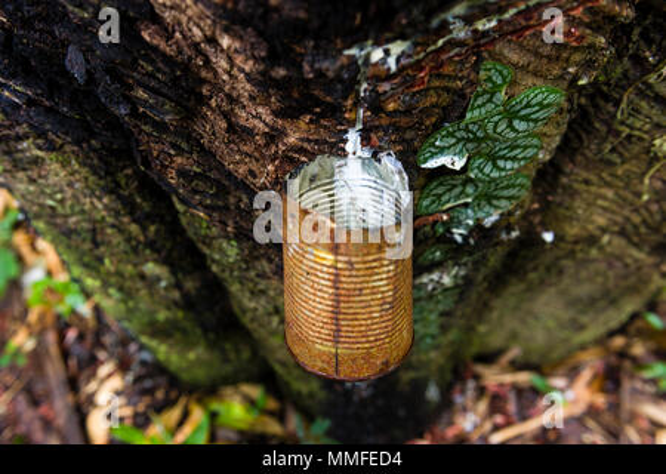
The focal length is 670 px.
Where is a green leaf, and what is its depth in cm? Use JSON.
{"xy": [526, 111], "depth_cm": 37.6}
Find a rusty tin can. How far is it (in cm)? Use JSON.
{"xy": [348, 265], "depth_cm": 37.1}
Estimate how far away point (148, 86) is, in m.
0.376
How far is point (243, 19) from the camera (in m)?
0.328
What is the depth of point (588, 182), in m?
0.481
